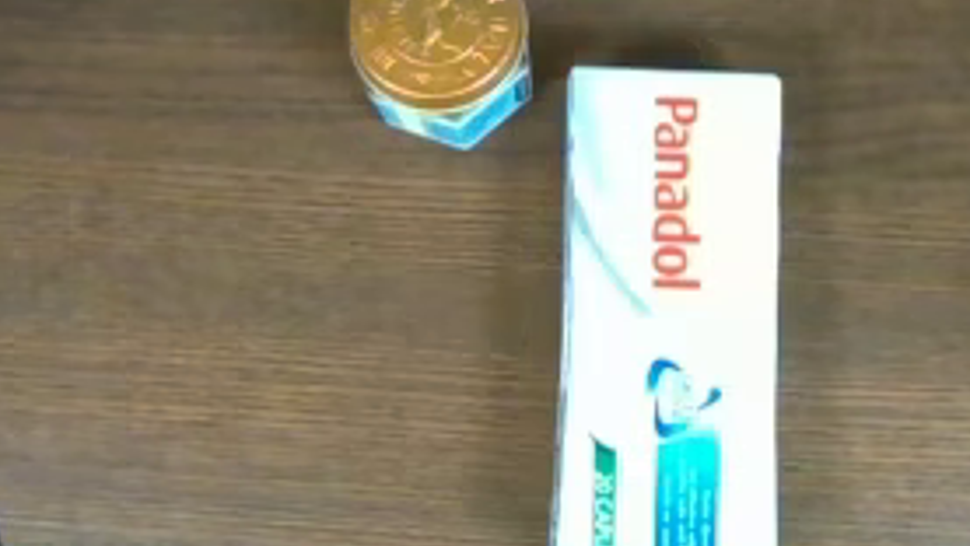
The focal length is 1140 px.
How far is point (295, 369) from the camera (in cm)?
28.6
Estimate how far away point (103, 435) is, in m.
0.28
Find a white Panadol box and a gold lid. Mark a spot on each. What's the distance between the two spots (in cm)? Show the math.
White Panadol box: at (663, 509), depth: about 25.2 cm
Gold lid: at (439, 12), depth: about 25.2 cm
Difference in the image plane: about 12.1 cm
Depth difference = 25.2 - 25.2 = 0.0 cm
Total distance = sqrt(difference in the image plane^2 + depth difference^2) = sqrt(12.1^2 + 0.0^2) = 12.1 cm
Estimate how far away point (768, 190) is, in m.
0.27
